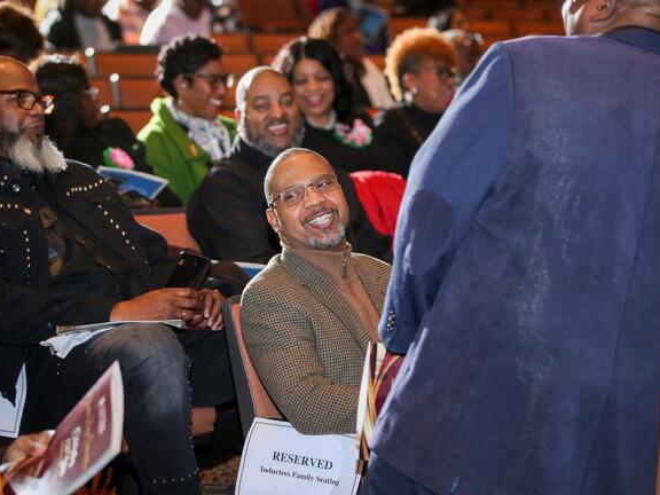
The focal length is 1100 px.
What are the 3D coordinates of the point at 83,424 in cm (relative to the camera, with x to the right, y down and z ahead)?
(-46, 33, 203)

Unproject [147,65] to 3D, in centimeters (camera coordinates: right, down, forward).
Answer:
(-126, -126, 760)

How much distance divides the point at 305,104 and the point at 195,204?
1.19 m

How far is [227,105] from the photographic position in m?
7.58

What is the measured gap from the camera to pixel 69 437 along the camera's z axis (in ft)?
6.78

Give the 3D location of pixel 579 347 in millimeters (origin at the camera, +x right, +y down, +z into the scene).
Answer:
(465, 187, 2042)

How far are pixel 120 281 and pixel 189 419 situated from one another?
2.36ft

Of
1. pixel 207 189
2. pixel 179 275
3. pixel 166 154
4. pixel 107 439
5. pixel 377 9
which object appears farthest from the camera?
pixel 377 9

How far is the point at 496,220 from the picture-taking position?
2.06 metres

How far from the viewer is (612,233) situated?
205 centimetres

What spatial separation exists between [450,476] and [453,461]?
3cm

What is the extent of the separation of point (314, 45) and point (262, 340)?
111 inches

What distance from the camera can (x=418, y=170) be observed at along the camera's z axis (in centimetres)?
209

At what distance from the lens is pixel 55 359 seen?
11.0 ft

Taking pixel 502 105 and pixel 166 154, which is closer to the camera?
pixel 502 105

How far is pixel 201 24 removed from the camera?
8.71 m

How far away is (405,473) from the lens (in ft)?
6.94

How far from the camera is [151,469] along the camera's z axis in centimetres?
312

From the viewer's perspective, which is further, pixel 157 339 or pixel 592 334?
pixel 157 339

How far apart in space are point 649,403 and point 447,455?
0.41 m

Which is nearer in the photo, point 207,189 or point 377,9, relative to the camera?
point 207,189

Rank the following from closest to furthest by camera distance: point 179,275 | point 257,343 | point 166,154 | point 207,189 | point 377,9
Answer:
point 257,343, point 179,275, point 207,189, point 166,154, point 377,9

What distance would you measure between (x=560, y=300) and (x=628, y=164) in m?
0.29
